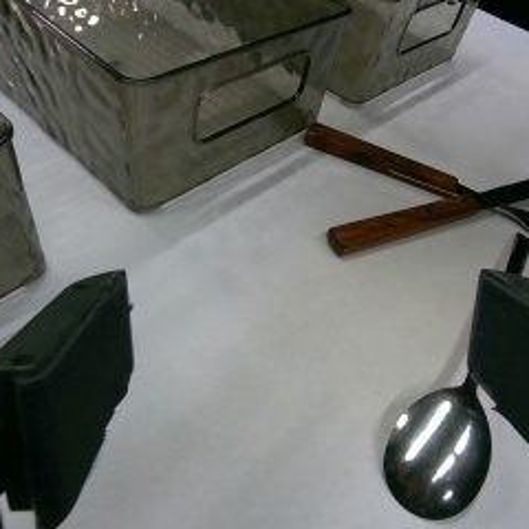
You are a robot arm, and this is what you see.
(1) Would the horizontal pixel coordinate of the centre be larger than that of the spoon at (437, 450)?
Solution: No.
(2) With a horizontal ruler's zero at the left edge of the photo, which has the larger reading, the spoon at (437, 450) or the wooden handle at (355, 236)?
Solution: The spoon.
